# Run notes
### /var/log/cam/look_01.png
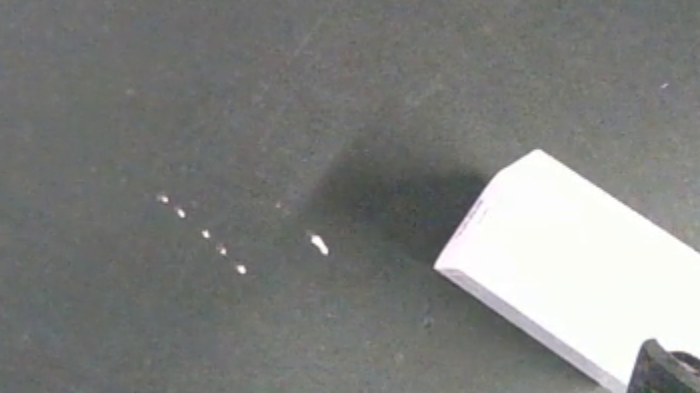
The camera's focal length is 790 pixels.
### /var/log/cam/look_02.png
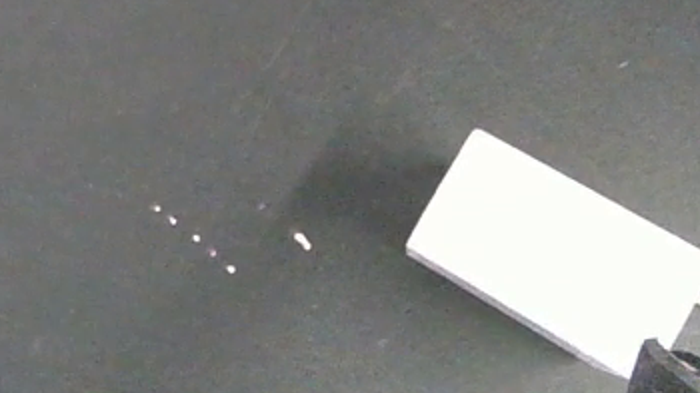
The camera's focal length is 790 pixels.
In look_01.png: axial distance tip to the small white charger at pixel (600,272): 4.8 cm
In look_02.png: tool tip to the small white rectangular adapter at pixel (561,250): 8.1 cm
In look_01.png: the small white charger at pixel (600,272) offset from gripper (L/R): 6.2 cm to the right
